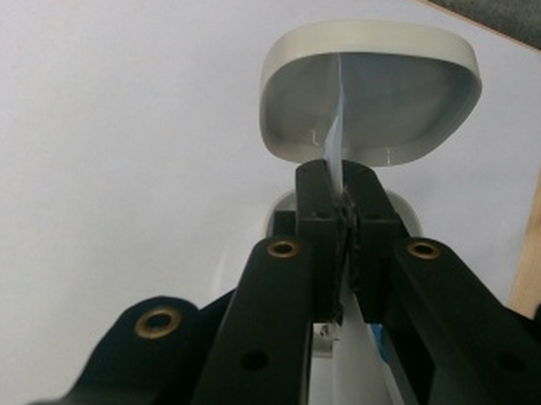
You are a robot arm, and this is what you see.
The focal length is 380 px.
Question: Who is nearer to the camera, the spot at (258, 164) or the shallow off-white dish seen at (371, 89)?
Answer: shallow off-white dish seen at (371, 89)

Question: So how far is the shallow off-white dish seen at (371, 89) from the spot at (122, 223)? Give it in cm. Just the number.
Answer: 20.5

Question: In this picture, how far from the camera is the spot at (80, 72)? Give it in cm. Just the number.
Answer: 30.4

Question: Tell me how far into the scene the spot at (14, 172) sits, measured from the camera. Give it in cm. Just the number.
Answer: 28.0

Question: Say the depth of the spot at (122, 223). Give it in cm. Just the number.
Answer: 27.1

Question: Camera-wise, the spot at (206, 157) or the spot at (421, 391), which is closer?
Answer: spot at (421, 391)

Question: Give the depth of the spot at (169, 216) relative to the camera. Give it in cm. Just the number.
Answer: 27.3

